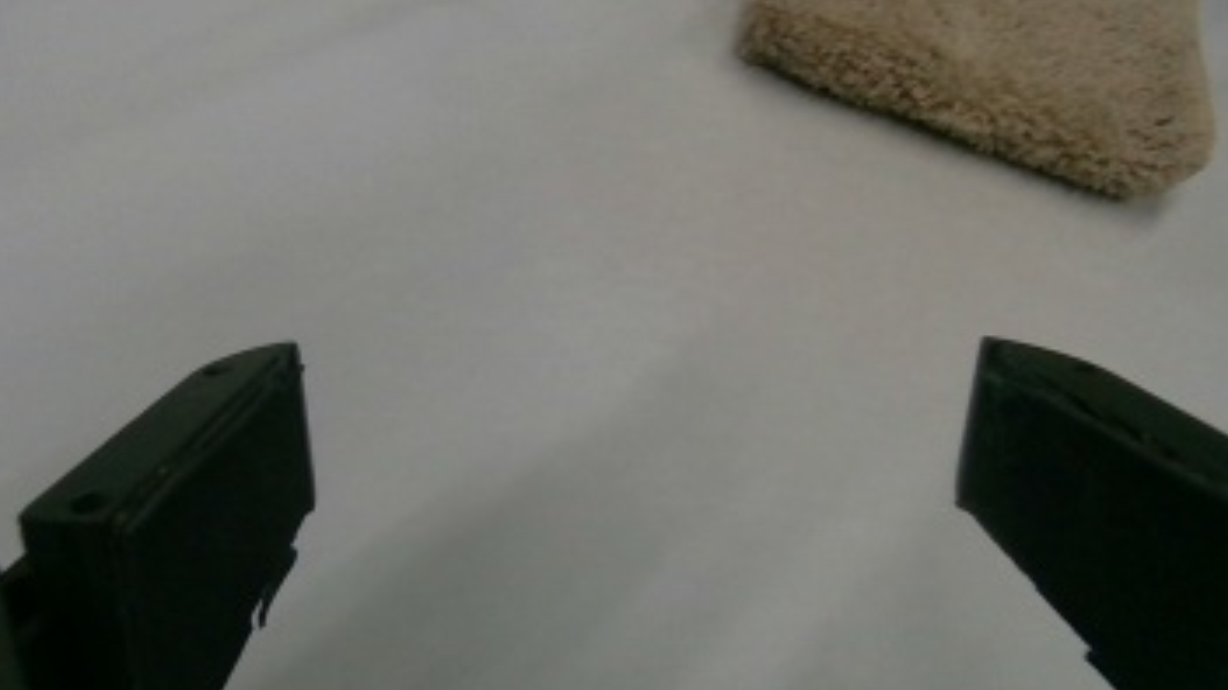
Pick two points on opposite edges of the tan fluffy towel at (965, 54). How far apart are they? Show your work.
Physical span ≈ 13.2 cm
Edges: (743, 54), (1198, 54)
Span in pixels = 1198 − 743 = 455 px
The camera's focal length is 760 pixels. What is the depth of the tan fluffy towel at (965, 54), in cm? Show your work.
Depth = focal length × physical span / span in pixels = 760 × 13.2 / 455 = 22.0 cm
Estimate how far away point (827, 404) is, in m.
0.160
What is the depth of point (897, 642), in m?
0.134
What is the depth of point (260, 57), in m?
0.197
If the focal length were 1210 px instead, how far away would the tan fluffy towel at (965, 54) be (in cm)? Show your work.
Depth = focal length × physical span / span in pixels = 1210 × 13.2 / 455 = 35.1 cm
